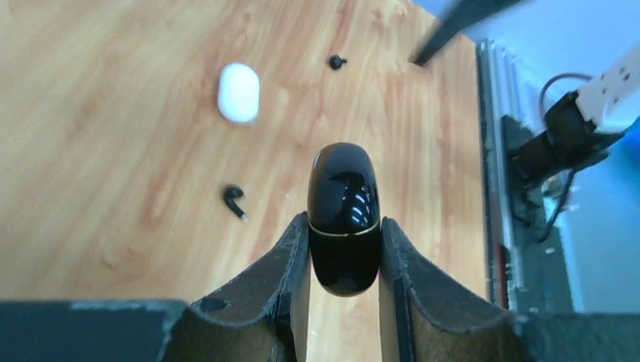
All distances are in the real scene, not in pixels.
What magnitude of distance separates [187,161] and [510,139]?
1.601ft

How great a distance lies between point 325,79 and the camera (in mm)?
510

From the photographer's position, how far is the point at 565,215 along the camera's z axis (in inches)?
24.25

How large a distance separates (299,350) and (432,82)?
58.5 cm

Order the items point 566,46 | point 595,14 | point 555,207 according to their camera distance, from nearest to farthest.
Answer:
1. point 555,207
2. point 595,14
3. point 566,46

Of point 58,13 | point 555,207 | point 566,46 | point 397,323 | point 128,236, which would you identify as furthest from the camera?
point 566,46

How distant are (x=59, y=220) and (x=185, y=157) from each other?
0.350 ft

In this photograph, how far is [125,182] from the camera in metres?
0.342

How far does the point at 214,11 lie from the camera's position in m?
0.478

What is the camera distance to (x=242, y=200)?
0.381 metres

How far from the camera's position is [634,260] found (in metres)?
0.650

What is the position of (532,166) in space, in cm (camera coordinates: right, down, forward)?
(30.5, -2.1, 57.3)

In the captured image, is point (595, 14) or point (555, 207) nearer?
point (555, 207)

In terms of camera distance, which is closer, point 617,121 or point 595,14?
point 617,121

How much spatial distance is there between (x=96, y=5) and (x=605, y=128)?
57.1 cm

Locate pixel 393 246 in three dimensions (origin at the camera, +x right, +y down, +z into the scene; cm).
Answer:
(2.0, 1.8, 11.4)

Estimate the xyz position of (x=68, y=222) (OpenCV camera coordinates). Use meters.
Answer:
(-0.180, 0.030, 0.310)

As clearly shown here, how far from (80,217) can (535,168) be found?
0.547m

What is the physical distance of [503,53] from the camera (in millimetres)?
790

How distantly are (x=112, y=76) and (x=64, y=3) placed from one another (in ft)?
0.285

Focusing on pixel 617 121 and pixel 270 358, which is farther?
pixel 617 121

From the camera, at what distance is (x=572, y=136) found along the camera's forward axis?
503 mm

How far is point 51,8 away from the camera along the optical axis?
38.6 cm
